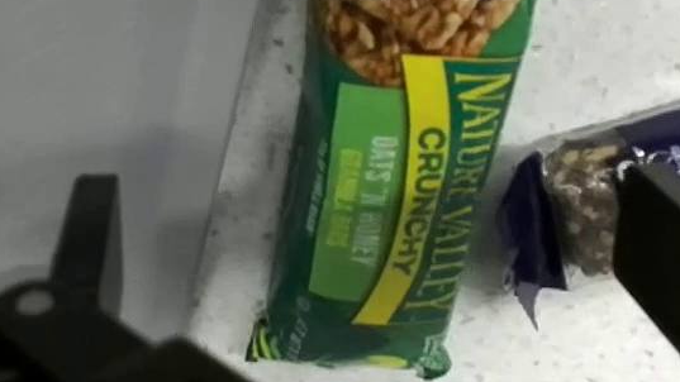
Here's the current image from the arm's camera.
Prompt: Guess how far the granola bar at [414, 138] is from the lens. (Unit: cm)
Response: approx. 18.5 cm

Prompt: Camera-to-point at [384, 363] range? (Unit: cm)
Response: approx. 22.4 cm

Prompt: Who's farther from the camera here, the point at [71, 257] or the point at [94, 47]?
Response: the point at [94, 47]

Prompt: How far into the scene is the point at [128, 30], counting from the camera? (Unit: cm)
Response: approx. 18.9 cm

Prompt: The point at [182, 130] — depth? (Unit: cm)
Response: approx. 18.9 cm

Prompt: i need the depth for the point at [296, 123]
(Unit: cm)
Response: approx. 20.7 cm

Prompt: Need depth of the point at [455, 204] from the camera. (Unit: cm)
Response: approx. 19.7 cm

